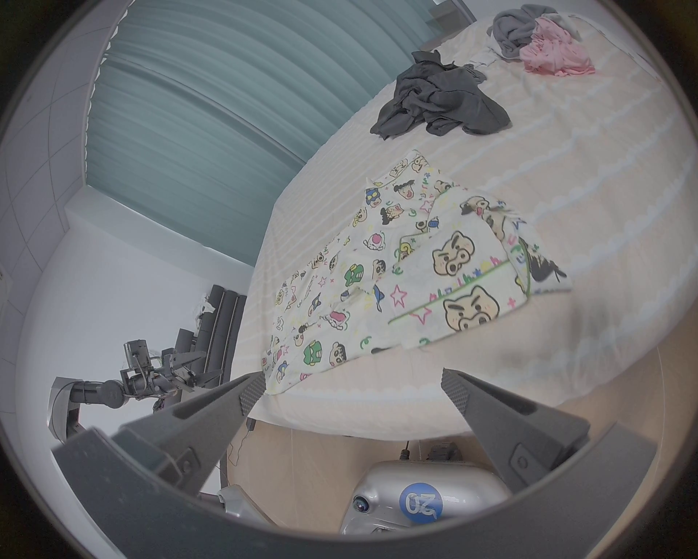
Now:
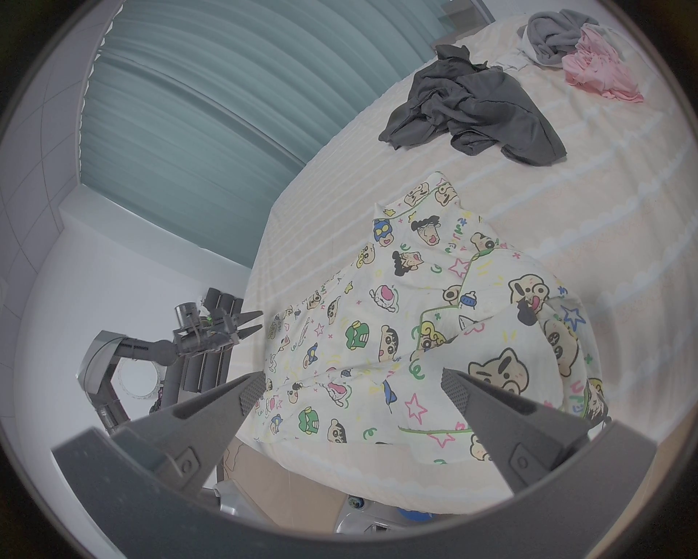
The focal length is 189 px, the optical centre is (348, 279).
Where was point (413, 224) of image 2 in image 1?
[395, 187]
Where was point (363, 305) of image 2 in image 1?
[358, 251]
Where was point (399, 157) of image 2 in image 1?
[387, 145]
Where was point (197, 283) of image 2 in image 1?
[202, 280]
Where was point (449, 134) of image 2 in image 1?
[425, 123]
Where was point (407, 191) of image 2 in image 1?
[392, 167]
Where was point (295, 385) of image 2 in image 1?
[301, 328]
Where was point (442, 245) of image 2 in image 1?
[416, 197]
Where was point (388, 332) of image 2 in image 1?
[378, 263]
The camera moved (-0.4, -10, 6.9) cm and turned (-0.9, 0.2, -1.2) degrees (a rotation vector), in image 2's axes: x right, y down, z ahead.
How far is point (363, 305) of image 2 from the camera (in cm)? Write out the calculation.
In image 1: (358, 251)
Lens distortion: small
Corrected for the turn = (358, 251) rotated by (0.9, -0.2, 1.2) degrees = (358, 248)
Disparity in y = 248 - 305 = -57 px
Pixels from centre = 248 - 279 = -31 px
Depth = (focal length * move down - pixels from centre * move ahead) / disparity = (189 * (-10) - (-31) * 6.9) / (-57) = (-1890 - (-213.9)) / (-57) = -1676.1 / (-57) = 29.4 cm
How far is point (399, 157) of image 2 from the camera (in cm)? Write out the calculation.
In image 1: (387, 145)
Lens distortion: too large to triangulate
Depth ≈ 39.9 cm
